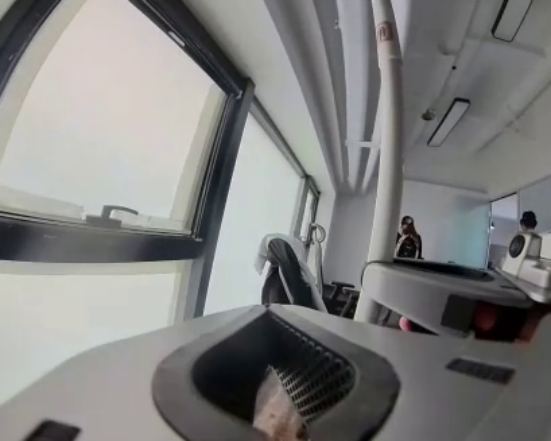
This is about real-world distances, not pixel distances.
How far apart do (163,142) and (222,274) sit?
0.868 m

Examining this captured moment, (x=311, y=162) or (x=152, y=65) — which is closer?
(x=152, y=65)

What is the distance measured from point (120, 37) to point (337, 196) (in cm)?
382.0

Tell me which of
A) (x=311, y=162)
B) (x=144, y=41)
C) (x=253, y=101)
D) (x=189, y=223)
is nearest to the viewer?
(x=144, y=41)

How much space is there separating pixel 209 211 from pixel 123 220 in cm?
37.9

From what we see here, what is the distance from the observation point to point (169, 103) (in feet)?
2.131

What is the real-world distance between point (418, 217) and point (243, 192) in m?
3.810

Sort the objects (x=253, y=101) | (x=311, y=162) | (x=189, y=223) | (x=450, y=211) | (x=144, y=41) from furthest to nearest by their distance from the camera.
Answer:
(x=450, y=211) > (x=311, y=162) > (x=253, y=101) > (x=189, y=223) > (x=144, y=41)

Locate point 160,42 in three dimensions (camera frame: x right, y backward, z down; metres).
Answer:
(-0.416, -0.517, -0.651)

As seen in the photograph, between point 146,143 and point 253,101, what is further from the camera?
point 253,101

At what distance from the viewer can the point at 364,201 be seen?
373.2 cm

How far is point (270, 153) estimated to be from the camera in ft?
5.224

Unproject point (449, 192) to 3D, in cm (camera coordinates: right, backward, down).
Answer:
(360.2, -351.0, -50.5)

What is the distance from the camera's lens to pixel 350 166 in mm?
2520

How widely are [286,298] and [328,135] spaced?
4.993 feet

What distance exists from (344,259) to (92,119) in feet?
12.692

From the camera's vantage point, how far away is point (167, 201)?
2.513 feet

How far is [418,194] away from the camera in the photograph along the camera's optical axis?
3664mm

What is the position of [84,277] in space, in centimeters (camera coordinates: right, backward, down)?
(-58.9, -47.8, 19.3)

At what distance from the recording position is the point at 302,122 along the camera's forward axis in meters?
1.281

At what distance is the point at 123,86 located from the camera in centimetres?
46.7

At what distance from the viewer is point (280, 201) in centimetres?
200.5
